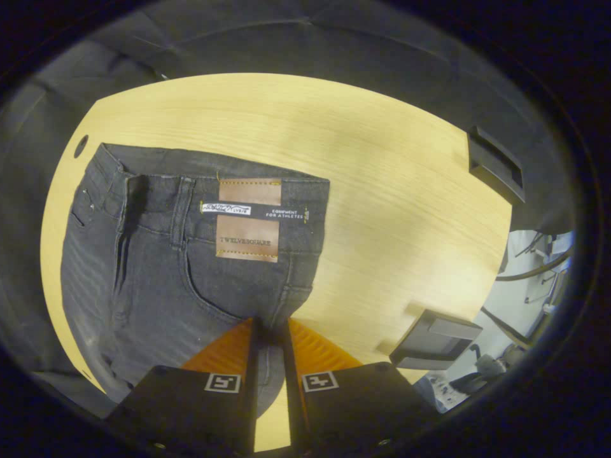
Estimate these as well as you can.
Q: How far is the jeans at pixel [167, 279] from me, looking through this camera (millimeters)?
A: 128 mm
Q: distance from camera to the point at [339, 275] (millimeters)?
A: 132 mm
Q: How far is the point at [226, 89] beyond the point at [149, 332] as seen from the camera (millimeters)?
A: 28 mm
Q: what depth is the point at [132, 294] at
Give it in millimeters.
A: 129 mm
